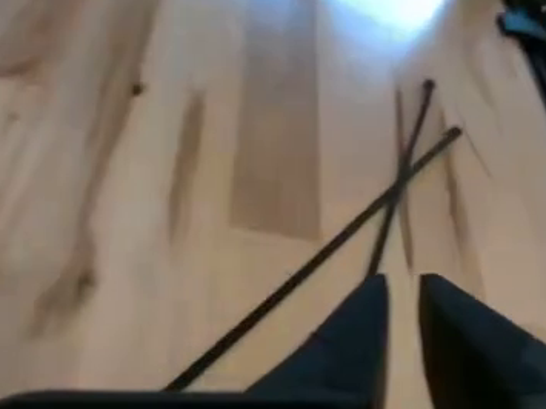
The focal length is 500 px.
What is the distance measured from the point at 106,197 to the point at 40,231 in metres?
0.03

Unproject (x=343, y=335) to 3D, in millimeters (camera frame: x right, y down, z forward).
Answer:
(11, 19, 73)

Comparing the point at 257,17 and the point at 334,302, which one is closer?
the point at 334,302

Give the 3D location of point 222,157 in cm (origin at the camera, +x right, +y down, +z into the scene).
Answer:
(-2.3, -2.3, 24.8)

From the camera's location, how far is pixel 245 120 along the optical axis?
0.27 meters

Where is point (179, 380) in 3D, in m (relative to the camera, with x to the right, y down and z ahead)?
(-0.033, 0.063, 0.184)

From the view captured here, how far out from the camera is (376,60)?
33.2 cm

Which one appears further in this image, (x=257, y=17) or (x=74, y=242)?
(x=257, y=17)

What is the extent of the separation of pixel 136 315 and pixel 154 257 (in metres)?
0.03

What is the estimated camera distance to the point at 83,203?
21.5 centimetres

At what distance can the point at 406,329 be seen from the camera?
3.27 inches

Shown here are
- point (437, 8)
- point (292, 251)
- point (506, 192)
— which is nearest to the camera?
point (292, 251)

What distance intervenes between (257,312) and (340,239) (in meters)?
0.06

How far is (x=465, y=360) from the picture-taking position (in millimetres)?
63

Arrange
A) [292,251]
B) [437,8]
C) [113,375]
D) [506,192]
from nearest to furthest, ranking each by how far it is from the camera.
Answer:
[113,375] < [292,251] < [506,192] < [437,8]

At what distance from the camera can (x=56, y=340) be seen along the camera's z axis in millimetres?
183

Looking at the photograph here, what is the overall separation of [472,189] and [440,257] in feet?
0.20

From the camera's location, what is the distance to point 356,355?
0.07 metres

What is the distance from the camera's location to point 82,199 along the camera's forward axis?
0.709 ft

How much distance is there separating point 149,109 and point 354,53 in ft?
0.49

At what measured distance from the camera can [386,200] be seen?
0.26 m

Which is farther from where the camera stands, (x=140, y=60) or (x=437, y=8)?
(x=437, y=8)
